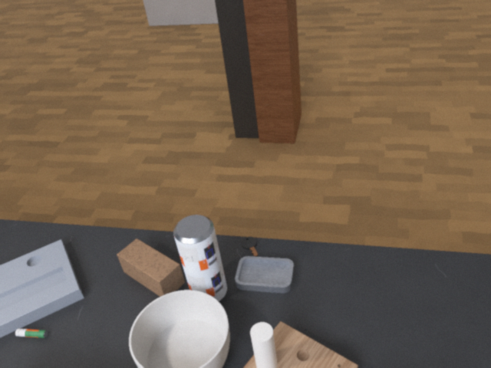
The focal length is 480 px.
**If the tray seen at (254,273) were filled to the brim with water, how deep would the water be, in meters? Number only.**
0.008

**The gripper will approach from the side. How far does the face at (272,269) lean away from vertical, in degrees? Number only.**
90

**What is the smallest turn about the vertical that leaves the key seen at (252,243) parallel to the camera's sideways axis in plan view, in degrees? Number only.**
51

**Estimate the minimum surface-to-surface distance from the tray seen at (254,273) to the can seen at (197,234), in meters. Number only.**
0.014

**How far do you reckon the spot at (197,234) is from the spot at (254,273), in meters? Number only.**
0.148

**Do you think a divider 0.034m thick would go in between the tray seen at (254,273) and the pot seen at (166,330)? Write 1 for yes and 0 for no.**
1

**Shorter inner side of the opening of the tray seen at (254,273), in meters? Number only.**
0.046

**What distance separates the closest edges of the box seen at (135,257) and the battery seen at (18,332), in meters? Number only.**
0.136

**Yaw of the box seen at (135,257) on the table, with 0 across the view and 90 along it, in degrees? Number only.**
39

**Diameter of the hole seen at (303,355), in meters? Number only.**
0.015

